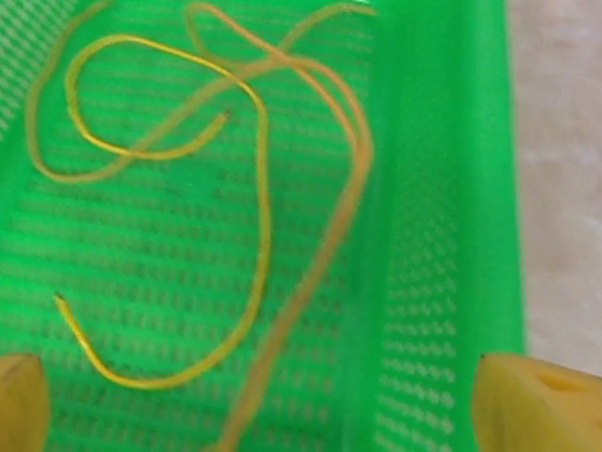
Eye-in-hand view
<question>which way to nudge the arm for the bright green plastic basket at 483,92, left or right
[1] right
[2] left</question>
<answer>[1] right</answer>
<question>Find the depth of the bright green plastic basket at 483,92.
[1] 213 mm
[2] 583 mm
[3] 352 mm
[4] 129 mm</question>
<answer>[1] 213 mm</answer>
